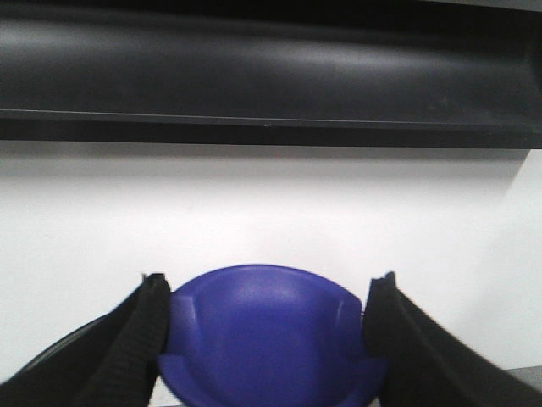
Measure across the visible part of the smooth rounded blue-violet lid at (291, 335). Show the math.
Physical size ≈ 5.1 cm
Edge pixels: (168, 335), (362, 335)
Size in pixels = 362 - 168 = 194 px
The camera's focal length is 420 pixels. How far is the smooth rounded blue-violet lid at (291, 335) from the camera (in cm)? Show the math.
Depth = focal length * physical size / size in pixels = 420 * 5.1 / 194 = 11.0 cm
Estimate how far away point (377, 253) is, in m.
0.46
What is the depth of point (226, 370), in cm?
10.9
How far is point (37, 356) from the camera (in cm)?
41.2
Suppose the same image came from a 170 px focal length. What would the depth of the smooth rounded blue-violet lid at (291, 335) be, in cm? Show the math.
Depth = focal length * physical size / size in pixels = 170 * 5.1 / 194 = 4.5 cm
